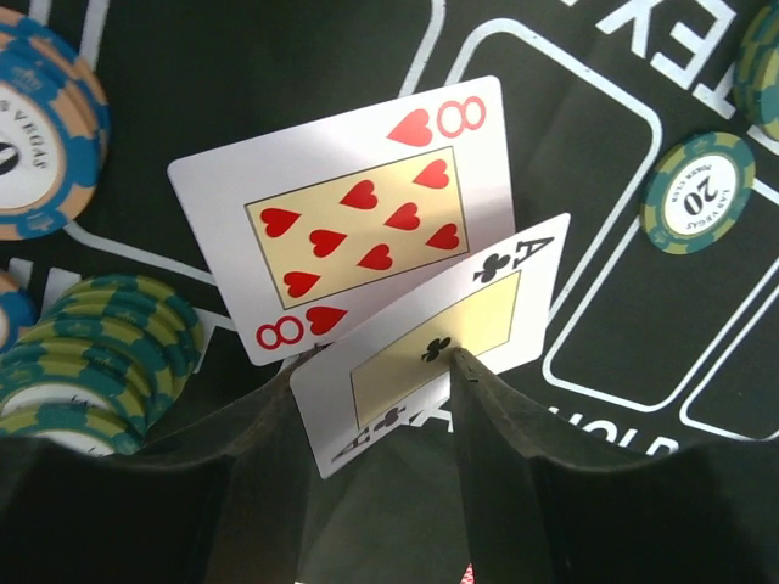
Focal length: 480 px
[request] how far till the fingertips are even with the green chip seen at (699, 189)
Measure in inches.
[reply] 1.7 inches
[request] How far to the left or right of where the gripper is pointing is the green chip seen at (699, 189) in inches?
[reply] right 4.0 inches
